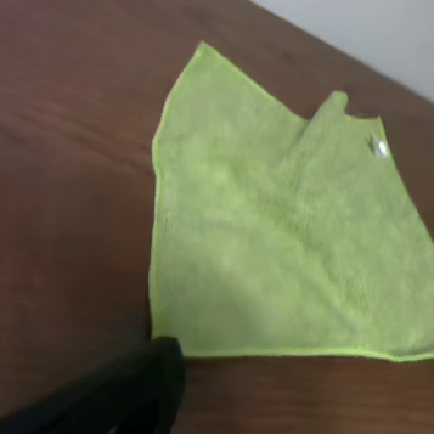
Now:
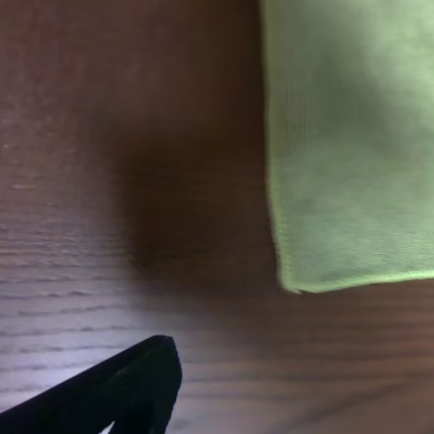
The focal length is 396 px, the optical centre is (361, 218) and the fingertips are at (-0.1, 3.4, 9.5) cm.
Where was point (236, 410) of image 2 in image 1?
out of view
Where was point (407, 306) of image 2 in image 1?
[270, 383]
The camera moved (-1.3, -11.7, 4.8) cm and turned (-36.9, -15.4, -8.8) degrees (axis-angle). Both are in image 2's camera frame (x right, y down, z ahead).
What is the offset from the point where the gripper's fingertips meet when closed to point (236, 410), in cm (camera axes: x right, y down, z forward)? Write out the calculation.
In image 1: out of view, so can't triangulate
Depth by eye: about 17.5 cm
Right of the camera = (x - centre x) * depth / focal length = (236 - 361) * 17.5 / 396 = -5.5 cm
Down from the camera = (y - centre y) * depth / focal length = (410 - 218) * 17.5 / 396 = 8.5 cm
Offset = (right, down, depth) - fingertips = (-5.5, 8.5, 17.5) - (-0.1, 3.4, 9.5) = (-5.4, 5.1, 8.0) cm
Is that point where the fingertips would close? no
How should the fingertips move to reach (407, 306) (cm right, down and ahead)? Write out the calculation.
In image 1: (270, 383)
Lens distortion: small
With the camera's turn undone = (270, 383) rotated by (36.9, 15.4, 8.8) degrees = (380, 109)
Shift in y = 109 - 306 = -197 px
Pixels from centre = 109 - 218 = -109 px
Depth = (focal length * move down - pixels from centre * move ahead) / shift = (396 * (-11.7) - (-109) * 4.8) / (-197) = (-4633.2 - (-523.2)) / (-197) = -4110 / (-197) = 20.9 cm
Right of the camera = (x - centre x) * depth / focal length = (407 - 361) * 20.9 / 396 = 2.4 cm
Down from the camera = (y - centre y) * depth / focal length = (306 - 218) * 20.9 / 396 = 4.6 cm
Offset = (right, down, depth) - fingertips = (2.4, 4.6, 20.9) - (-0.1, 3.4, 9.5) = (2.5, 1.2, 11.4) cm
Is that point where the fingertips would close? no
